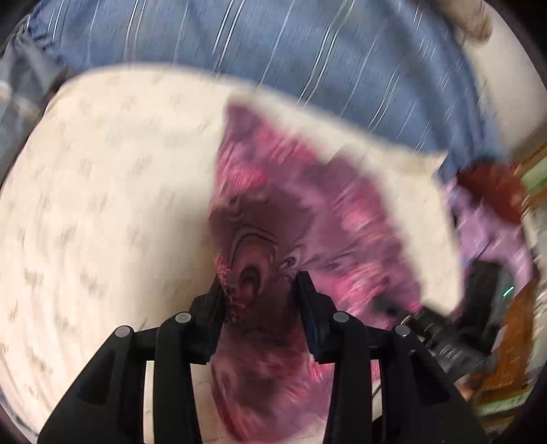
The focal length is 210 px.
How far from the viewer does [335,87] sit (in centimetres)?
29.6

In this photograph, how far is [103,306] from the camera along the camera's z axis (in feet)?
0.380

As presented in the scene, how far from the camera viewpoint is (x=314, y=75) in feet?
0.927

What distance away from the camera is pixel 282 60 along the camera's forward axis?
266 millimetres

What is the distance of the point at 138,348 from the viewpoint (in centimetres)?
6.1

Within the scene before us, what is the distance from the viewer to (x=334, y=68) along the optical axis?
0.894 ft

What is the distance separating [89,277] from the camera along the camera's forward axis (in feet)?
0.388
